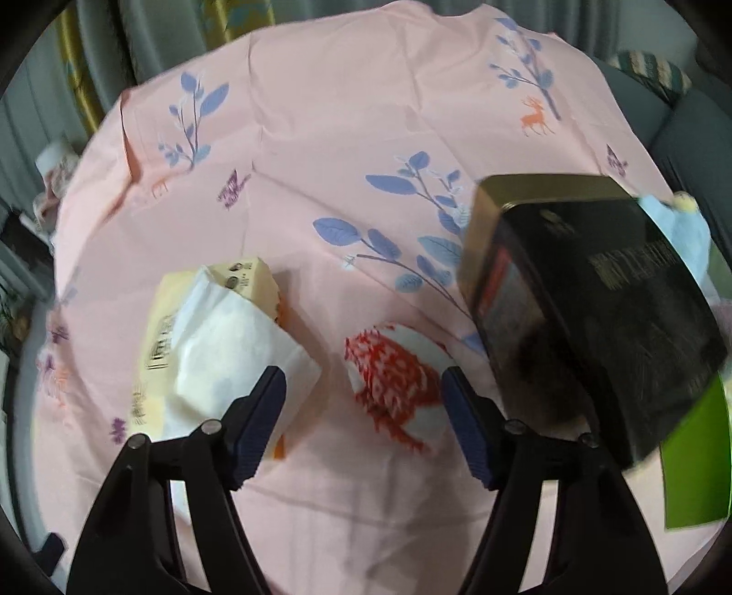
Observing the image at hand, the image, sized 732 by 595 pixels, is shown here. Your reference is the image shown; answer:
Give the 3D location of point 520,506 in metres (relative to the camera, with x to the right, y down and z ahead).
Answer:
(0.034, 0.046, 0.043)

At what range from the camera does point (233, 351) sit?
12.9cm

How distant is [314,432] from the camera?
15.1 cm

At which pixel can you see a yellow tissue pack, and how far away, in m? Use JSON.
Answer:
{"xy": [206, 338], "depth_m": 0.132}

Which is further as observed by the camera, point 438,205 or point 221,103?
point 221,103

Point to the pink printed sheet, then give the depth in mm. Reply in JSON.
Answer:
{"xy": [342, 115], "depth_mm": 350}

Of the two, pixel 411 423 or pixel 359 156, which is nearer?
pixel 411 423

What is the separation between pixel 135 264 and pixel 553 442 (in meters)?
0.39

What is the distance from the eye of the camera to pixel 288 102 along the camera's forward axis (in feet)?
1.11

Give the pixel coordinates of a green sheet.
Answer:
(695, 457)

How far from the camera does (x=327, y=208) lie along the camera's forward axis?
9.51 inches

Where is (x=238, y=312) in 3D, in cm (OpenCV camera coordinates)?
(-6.9, 0.7, 13.9)

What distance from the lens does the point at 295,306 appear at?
0.660 feet

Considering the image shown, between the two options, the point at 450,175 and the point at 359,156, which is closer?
the point at 450,175

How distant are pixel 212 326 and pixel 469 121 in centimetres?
41.0

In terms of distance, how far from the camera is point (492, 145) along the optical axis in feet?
1.00

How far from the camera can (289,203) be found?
0.25 metres

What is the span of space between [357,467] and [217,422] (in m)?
0.09

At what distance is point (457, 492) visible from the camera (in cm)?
12.3

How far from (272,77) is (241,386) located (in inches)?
17.36
